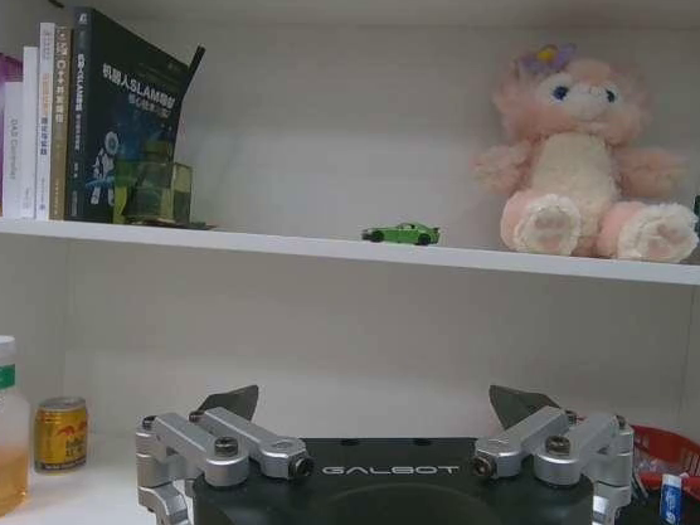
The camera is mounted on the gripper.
Prompt: Let me know whether the spot at pixel (418, 95) is farther from the camera than 90 centimeters.
Response: No

Prompt: Range to the green toy car at (400, 233)? Report lengths in centimetres. Just the number.
Response: 52.1

Prompt: Is it the spot at pixel (154, 54) or the pink plush at (581, 161) that's farther from the camera?
Response: spot at pixel (154, 54)

